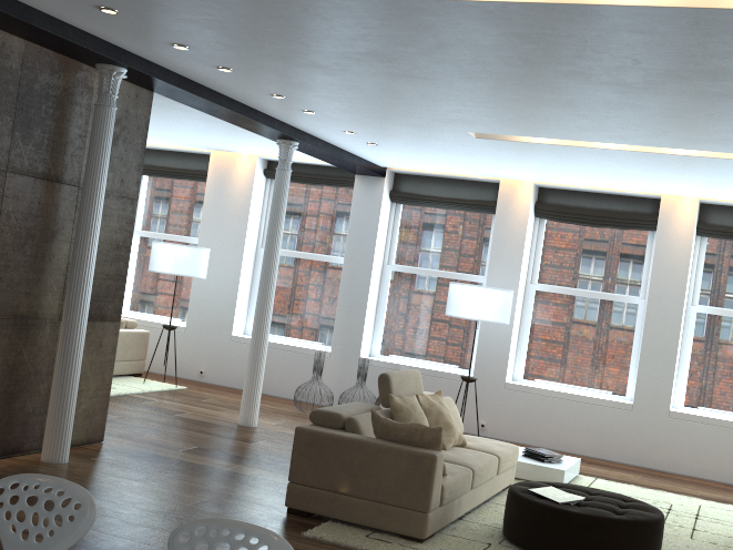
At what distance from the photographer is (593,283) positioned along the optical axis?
11.4 meters

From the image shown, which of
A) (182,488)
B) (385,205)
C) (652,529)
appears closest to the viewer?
(652,529)

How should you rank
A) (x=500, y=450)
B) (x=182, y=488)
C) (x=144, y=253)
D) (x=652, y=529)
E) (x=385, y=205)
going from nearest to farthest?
(x=652, y=529) < (x=182, y=488) < (x=500, y=450) < (x=385, y=205) < (x=144, y=253)

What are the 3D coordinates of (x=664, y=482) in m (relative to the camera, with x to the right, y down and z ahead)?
(3.03, 2.11, 9.96)

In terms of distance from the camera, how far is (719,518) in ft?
27.5

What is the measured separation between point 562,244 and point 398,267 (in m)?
2.05

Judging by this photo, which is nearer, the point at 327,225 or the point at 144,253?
the point at 327,225

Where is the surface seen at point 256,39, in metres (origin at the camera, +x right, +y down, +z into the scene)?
(-0.68, -1.46, 6.09)

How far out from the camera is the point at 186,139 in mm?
11882

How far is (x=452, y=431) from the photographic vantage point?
7.77 m

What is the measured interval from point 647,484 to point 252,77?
563 cm

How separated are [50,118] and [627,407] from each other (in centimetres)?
690

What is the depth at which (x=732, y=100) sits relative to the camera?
5881mm

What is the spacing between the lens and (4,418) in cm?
698

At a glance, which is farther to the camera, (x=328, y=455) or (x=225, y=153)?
(x=225, y=153)

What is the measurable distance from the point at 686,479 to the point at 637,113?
519cm

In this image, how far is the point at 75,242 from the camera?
7.14m

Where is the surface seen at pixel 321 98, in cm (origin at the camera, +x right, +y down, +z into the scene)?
(-36, -140, 780)

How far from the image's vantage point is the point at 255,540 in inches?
230

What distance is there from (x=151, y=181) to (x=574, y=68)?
9069 mm

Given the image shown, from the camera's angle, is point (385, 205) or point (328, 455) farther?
point (385, 205)

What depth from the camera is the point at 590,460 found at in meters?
10.8

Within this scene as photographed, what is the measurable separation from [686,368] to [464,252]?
293 centimetres
